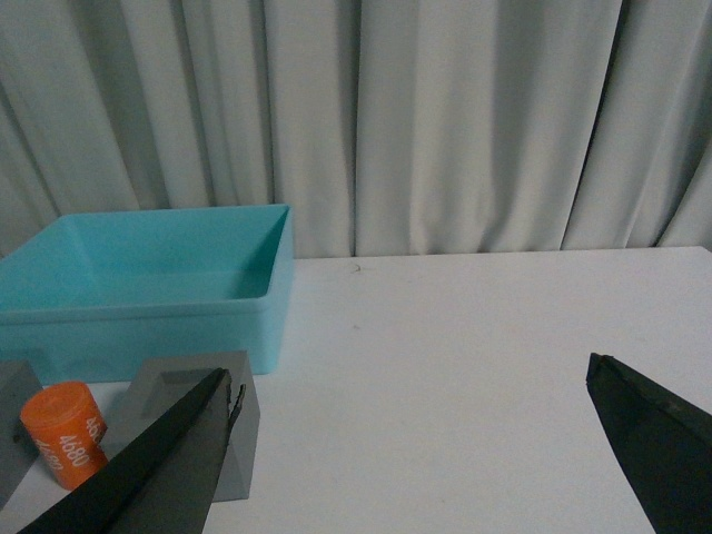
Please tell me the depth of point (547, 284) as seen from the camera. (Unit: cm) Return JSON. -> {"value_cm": 61.7}
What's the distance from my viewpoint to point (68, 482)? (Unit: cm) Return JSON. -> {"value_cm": 35.7}
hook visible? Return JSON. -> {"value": false}
